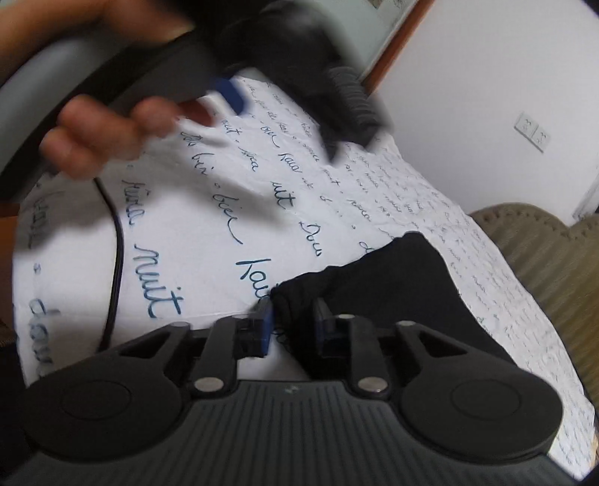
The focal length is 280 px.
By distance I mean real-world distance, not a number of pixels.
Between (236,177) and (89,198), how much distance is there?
12.5cm

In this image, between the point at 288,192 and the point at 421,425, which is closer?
the point at 421,425

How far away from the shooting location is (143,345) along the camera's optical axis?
0.073m

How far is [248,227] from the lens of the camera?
184 mm

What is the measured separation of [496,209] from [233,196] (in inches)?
41.95

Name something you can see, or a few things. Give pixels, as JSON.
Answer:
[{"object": "black cable", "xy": [119, 254]}, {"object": "black pants", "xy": [393, 283]}, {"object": "socket", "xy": [532, 129]}]

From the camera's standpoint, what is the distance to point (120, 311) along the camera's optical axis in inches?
3.78

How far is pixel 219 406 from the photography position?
0.050m

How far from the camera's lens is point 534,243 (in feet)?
2.499

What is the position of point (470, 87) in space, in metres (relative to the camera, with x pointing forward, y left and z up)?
(0.909, -0.771, 0.690)

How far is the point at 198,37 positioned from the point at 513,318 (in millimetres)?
538

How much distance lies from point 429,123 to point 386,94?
0.920 feet

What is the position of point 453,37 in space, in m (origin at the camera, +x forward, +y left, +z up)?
(0.896, -0.756, 0.987)

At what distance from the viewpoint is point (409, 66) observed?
1.092 m

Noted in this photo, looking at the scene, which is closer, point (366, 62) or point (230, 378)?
point (230, 378)

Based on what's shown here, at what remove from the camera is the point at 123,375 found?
5.4 centimetres

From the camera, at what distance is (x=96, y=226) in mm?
116

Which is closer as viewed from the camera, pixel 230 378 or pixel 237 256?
pixel 230 378
